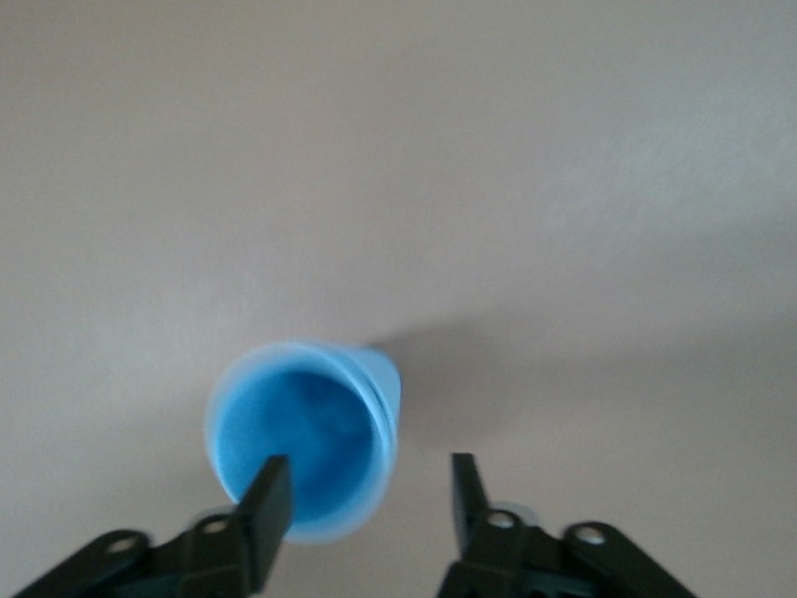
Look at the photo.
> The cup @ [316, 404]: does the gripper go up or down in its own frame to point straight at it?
Down
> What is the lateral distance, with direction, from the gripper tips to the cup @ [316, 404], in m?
Left by 0.042 meters
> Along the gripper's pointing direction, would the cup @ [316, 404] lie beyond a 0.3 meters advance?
No
